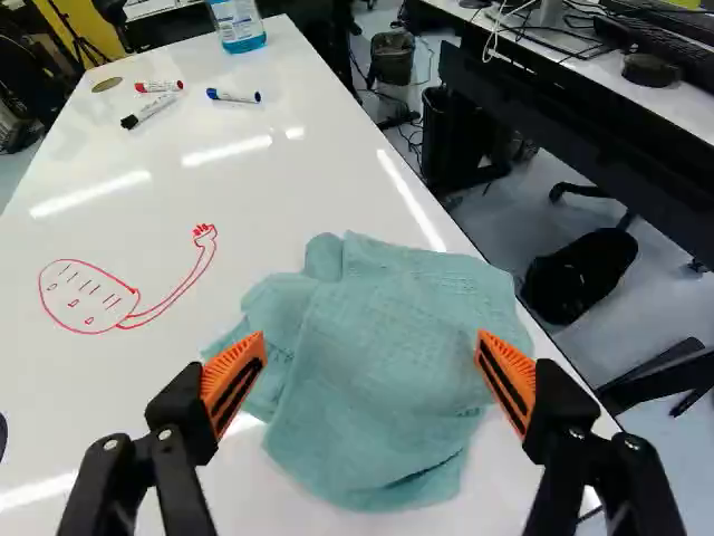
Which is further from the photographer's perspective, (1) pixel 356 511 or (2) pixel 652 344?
(2) pixel 652 344

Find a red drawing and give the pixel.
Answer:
[90, 293]

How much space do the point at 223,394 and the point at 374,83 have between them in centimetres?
219.3

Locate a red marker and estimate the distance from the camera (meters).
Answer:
(160,85), 0.553 meters

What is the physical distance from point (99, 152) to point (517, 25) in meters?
0.861

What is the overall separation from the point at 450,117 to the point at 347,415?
4.245 feet

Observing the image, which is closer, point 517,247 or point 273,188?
point 273,188

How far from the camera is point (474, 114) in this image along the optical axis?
1.149 m

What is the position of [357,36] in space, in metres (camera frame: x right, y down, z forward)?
(-0.132, -2.708, 2.942)

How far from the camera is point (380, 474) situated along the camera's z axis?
15.9 cm

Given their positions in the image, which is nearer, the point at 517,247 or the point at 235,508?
the point at 235,508

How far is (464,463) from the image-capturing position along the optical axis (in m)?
0.175

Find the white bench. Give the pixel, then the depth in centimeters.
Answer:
(325, 180), 35.2 centimeters

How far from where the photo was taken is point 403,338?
17.1 cm

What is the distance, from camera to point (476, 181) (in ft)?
4.760

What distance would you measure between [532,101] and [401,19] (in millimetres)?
3520

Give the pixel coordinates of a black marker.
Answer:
(148, 109)

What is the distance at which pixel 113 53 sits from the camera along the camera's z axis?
282.0cm

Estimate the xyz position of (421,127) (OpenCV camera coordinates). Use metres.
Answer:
(0.357, -1.037, 1.830)

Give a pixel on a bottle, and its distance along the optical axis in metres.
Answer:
(237, 25), 0.598 metres

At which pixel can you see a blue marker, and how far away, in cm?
(235, 97), 49.2 cm

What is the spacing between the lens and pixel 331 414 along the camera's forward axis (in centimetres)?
17.7

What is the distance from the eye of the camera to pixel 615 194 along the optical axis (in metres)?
0.509
